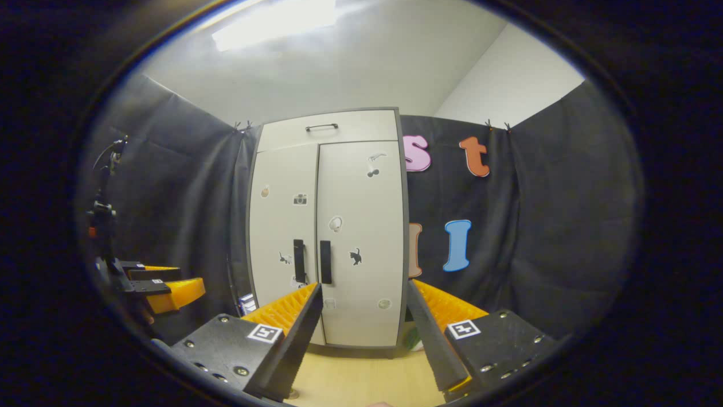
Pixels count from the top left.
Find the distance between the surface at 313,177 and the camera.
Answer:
20.7 in
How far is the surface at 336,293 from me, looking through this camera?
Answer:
19.2 in
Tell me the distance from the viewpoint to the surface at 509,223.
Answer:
34.3 in
